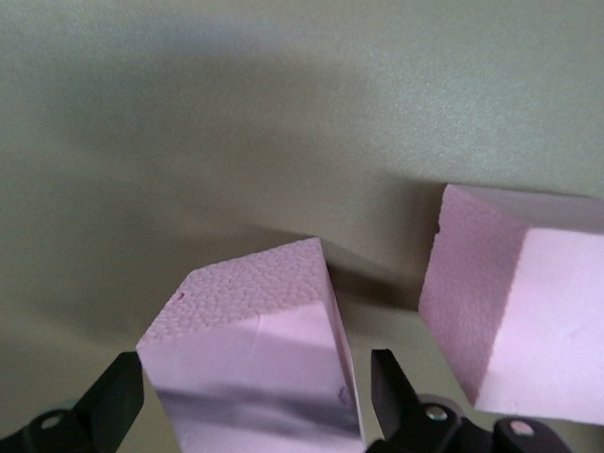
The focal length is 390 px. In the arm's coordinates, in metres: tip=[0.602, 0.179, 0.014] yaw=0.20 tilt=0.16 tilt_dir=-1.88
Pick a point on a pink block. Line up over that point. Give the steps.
Pink block: at (513, 297)
Going straight down, the gripper lands at: (258, 355)
Offset right in the image ≈ 0.076 m
Offset up in the image ≈ 0.050 m
Image right, in the arm's axes = (cos(yaw), sin(yaw)) = (cos(0.20), sin(0.20)) = (0.980, 0.199)
Image up, in the arm's axes = (-sin(yaw), cos(yaw)) = (-0.199, 0.980)
Move = offset right × image right + offset up × image up = 0.076 × (0.980, 0.199) + 0.050 × (-0.199, 0.980) = (0.065, 0.064) m
Target = tip + move = (0.602, 0.179) + (0.065, 0.064) = (0.667, 0.243) m
Length of the move = √(0.065² + 0.064²) = 0.091 m
Lined up already (within 0.02 m)? 0.091 ≥ 0.02, so no
